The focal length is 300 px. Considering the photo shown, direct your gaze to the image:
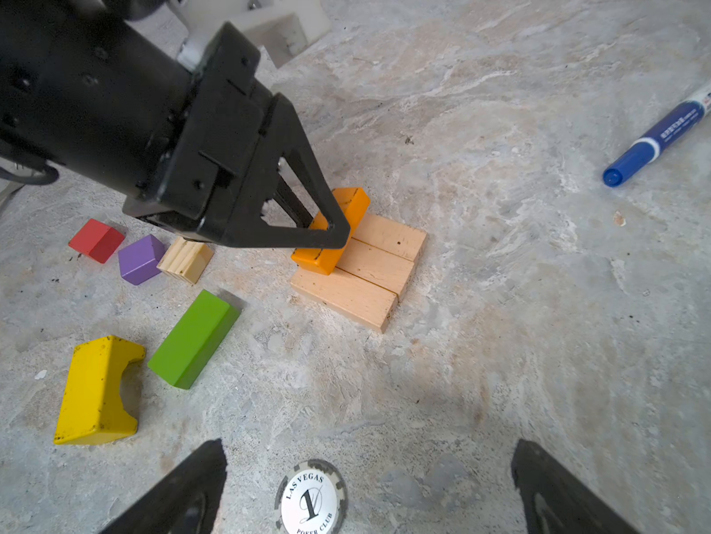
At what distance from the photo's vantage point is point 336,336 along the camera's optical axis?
0.207m

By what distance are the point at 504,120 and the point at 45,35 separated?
0.296 meters

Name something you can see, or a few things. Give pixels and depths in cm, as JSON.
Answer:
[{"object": "orange block", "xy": [325, 259], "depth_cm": 19.3}, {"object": "poker chip", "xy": [312, 501], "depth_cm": 16.0}]

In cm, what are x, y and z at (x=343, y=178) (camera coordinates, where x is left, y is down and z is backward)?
(1.1, -7.4, -27.8)

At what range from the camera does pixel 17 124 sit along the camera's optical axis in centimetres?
10.1

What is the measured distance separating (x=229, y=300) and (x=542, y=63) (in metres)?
0.363

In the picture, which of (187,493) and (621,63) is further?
(621,63)

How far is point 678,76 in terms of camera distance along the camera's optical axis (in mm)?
265

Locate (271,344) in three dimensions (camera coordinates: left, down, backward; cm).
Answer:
(6.0, 5.2, -21.3)

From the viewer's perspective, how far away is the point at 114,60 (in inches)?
4.18

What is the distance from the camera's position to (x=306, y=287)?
0.213m

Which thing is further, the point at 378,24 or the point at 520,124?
the point at 378,24

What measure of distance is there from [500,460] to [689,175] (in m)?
0.241

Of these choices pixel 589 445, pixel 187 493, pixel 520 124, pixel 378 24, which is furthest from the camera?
pixel 378 24

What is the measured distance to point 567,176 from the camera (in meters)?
0.236

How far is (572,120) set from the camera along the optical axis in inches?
10.34

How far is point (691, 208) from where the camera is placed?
0.672 feet

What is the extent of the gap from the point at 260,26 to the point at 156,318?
8.08 inches
